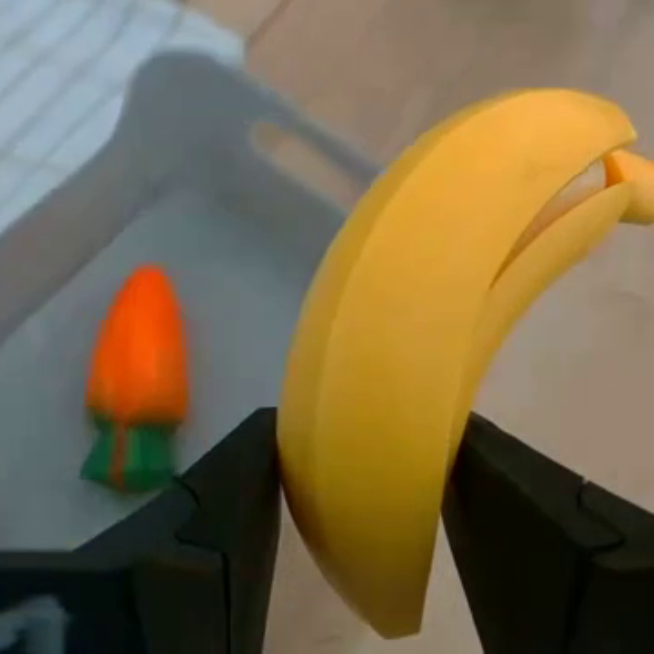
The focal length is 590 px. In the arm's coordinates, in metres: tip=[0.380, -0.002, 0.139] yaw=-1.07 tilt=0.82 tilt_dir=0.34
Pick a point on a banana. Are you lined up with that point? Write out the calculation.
Banana: pixel (449, 251)
Spot straight below the gripper: (357, 428)
Error right in the image ≈ 0.003 m
Error up in the image ≈ 0.014 m
Image right, in the arm's axes = (cos(yaw), sin(yaw)) = (cos(-1.07), sin(-1.07)) = (0.480, -0.877)
Image up, in the arm's axes = (-sin(yaw), cos(yaw)) = (0.877, 0.480)
Move = error right * image right + error up * image up = 0.003 * (0.480, -0.877) + 0.014 * (0.877, 0.480) = (0.014, 0.004) m
Goal = tip + move = (0.380, -0.002) + (0.014, 0.004) = (0.394, 0.002) m
Length of the move = sqrt(0.014^2 + 0.004^2) = 0.015 m
Lined up (within 0.02 m)? 0.015 < 0.02, so yes
